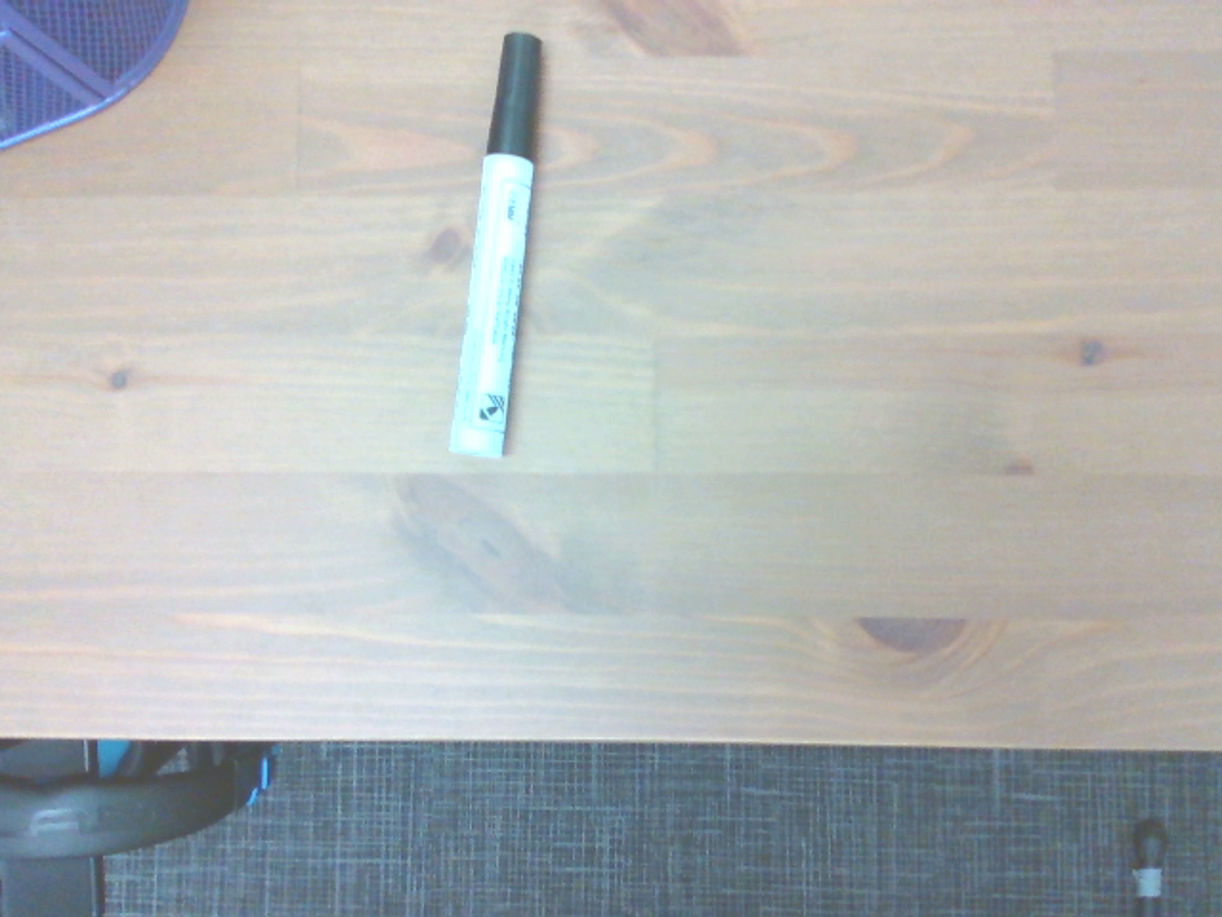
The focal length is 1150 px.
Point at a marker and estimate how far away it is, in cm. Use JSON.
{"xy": [482, 402], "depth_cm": 36.1}
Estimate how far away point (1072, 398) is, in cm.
37.4
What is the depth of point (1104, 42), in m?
0.377
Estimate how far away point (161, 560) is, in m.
0.377
